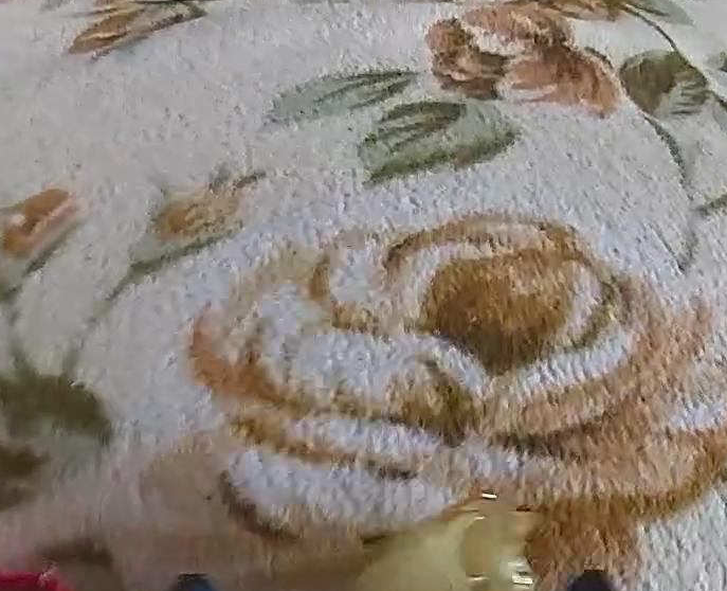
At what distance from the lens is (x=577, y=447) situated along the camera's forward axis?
0.489ft

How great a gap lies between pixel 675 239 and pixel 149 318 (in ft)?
0.540

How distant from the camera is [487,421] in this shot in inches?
5.98

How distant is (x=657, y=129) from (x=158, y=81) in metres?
0.193

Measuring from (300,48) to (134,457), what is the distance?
0.167 m

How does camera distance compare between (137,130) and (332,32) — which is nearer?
(137,130)

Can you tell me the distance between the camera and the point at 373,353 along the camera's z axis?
0.528 feet

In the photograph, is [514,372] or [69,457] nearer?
[69,457]

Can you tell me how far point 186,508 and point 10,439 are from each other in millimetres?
51

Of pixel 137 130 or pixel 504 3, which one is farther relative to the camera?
pixel 504 3

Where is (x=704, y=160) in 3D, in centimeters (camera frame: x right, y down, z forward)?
(13.4, -5.9, 23.4)

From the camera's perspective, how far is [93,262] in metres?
0.175

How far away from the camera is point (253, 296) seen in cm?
17.0

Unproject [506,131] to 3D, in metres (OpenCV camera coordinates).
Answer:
(0.050, -0.059, 0.225)

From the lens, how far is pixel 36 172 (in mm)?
196

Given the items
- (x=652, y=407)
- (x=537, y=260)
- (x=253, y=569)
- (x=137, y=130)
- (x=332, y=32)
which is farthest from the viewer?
(x=332, y=32)

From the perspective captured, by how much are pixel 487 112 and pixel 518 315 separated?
94 mm

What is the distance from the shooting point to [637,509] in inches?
5.49

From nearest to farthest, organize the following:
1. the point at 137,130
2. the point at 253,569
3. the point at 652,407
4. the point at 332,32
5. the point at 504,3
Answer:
the point at 253,569 → the point at 652,407 → the point at 137,130 → the point at 332,32 → the point at 504,3

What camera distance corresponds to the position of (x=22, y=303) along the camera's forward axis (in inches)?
6.51

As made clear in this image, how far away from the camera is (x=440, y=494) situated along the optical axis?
0.141m

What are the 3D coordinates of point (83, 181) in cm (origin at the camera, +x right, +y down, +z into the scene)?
(-8.9, -3.9, 19.4)

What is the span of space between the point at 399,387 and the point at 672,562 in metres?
0.079
